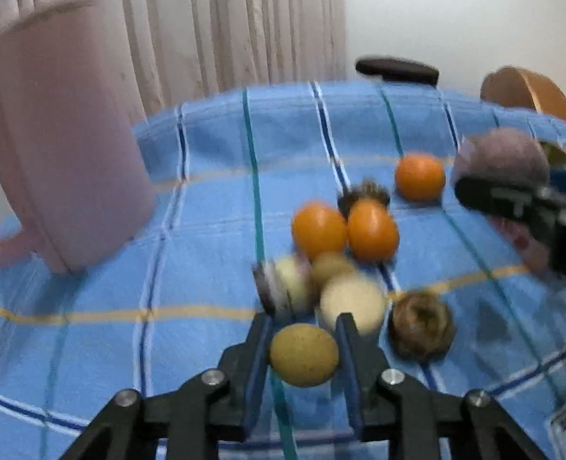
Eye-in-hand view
- Who's closer to the camera, pixel (184, 83) or pixel (369, 113)? Answer in a sentence.
- Of pixel (184, 83) and pixel (369, 113), the one in front from the camera's view is pixel (369, 113).
- Between pixel (115, 353) and pixel (170, 83), which is nearer the lens? Answer in a sentence.
- Between pixel (170, 83) and pixel (115, 353), the one that comes first in depth is pixel (115, 353).
- what is distance of pixel (82, 222) to the camera
Report lengths in inches. Answer in a sentence.
- Measured from the camera, pixel (82, 222) is 7.4 in away.
- Measure pixel (184, 83) to pixel (350, 122), straight line. Report lengths in inches. Answer in a sentence.
- The direct distance between pixel (184, 83) and pixel (350, 122) works out to 36.8 in.
- Please identify which of pixel (148, 275) and pixel (350, 122) is nearest the camera. Answer in a sentence.
- Between pixel (350, 122) and pixel (148, 275), the nearer to the camera turns out to be pixel (148, 275).
